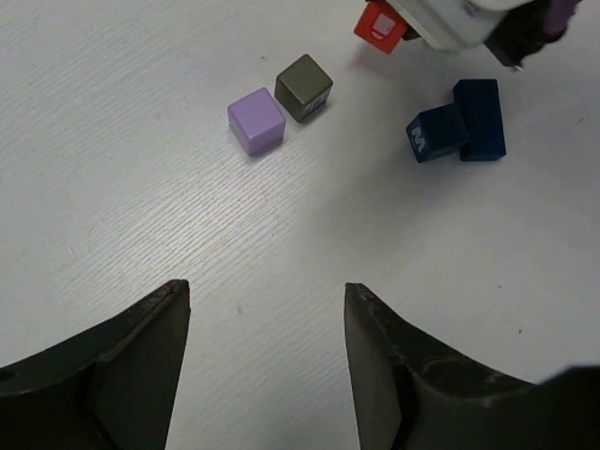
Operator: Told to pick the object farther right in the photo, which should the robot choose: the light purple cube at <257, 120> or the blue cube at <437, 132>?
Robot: The blue cube.
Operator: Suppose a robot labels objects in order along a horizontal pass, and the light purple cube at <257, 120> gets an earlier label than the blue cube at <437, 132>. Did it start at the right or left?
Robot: Left.
